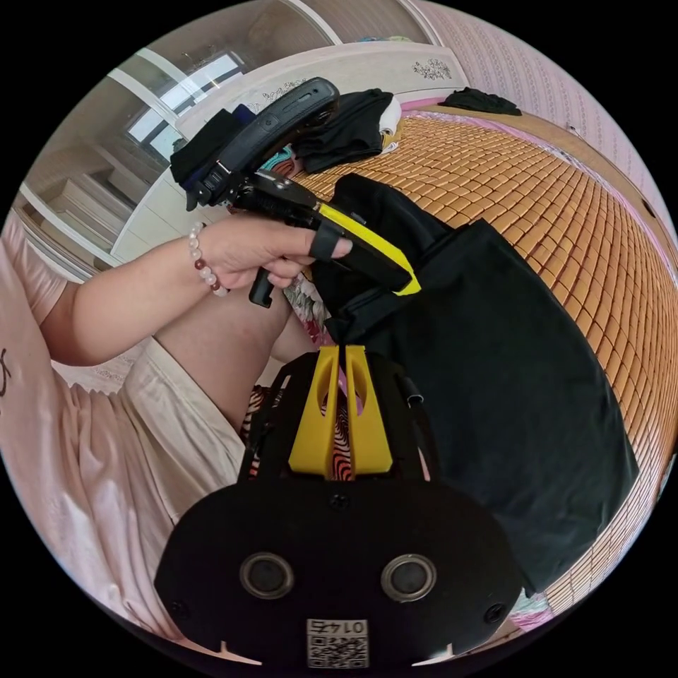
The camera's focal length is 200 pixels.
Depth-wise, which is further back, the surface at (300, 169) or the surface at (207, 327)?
Farther: the surface at (300, 169)

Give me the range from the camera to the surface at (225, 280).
It's about 6.2 inches away.

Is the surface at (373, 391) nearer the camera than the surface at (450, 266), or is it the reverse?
That's the surface at (373, 391).

